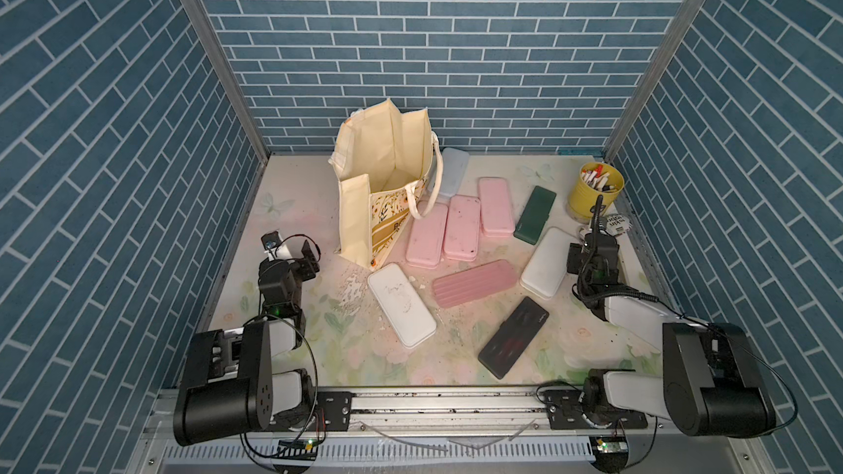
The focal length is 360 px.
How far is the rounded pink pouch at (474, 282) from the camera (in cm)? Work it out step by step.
Edge pixels: (434, 296), (515, 267)
Physical size: about 22.9 cm
Size in pixels = sqrt((515 - 434)^2 + (296 - 267)^2) = 86 px
Distance = focal length * physical size / size in pixels = 360 * 22.9 / 86 = 95.9 cm
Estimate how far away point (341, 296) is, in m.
0.916
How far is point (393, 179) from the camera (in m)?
1.159
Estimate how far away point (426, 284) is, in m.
0.936
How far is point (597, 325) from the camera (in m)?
0.879
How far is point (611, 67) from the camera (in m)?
1.025
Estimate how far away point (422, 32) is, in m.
0.939
